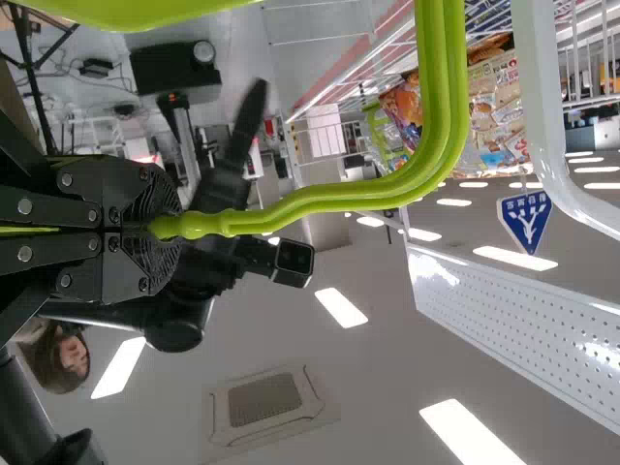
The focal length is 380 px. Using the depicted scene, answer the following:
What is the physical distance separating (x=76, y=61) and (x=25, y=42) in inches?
58.16

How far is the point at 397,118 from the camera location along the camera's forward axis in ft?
2.213

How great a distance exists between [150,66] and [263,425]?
262.6cm

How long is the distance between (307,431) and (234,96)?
3848 millimetres

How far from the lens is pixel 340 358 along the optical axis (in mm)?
3311

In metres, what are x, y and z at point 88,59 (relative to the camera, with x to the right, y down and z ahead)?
(-1.565, -1.202, 2.671)

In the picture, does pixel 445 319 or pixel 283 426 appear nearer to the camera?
pixel 445 319

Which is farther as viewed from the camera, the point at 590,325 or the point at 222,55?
the point at 222,55

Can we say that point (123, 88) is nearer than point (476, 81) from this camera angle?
No

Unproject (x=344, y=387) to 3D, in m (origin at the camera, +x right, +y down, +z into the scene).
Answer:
(0.270, 1.229, 2.926)

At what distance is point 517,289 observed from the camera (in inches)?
24.80

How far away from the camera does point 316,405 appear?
2759mm

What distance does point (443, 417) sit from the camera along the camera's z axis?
97.60 inches

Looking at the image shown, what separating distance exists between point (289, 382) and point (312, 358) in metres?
0.357

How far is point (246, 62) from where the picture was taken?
348.3 centimetres

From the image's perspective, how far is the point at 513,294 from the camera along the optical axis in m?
0.643

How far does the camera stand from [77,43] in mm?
2385

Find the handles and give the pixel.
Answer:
[340, 198]
